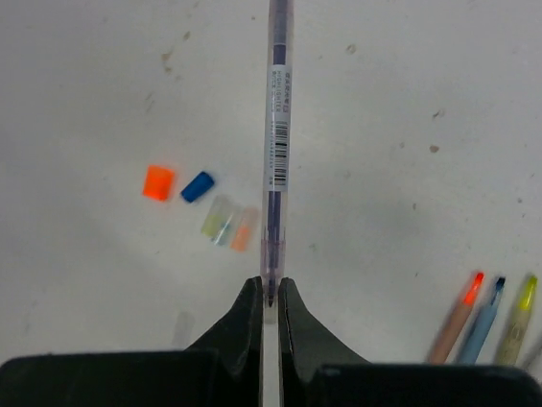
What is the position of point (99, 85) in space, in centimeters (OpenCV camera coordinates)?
(-18.6, -12.7, 41.1)

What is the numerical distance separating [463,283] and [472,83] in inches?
6.05

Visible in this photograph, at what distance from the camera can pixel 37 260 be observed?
0.436 metres

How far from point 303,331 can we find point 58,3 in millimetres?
499

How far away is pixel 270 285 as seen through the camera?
0.459 feet

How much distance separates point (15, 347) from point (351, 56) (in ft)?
1.616

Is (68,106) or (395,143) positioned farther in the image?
(68,106)

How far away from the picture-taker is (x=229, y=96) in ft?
1.172

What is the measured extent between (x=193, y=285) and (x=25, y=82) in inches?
12.72

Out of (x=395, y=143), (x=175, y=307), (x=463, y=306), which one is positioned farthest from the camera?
(x=175, y=307)

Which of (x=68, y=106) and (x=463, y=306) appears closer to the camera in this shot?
(x=463, y=306)

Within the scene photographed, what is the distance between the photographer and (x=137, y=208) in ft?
1.276

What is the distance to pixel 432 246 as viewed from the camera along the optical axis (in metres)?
0.293

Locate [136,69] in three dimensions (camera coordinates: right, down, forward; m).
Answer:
(-0.139, -0.139, 0.395)

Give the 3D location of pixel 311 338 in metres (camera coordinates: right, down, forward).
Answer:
(0.009, 0.031, 0.086)

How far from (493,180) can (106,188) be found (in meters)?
0.365

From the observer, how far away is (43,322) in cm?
43.0

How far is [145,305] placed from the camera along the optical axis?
38.2cm

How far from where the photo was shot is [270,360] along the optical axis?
33.7 cm

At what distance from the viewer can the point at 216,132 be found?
36.0 centimetres

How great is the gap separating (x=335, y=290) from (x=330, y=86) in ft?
0.569

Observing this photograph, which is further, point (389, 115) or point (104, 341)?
point (104, 341)

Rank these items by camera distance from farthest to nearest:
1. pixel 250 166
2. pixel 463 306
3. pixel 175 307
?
pixel 175 307
pixel 250 166
pixel 463 306
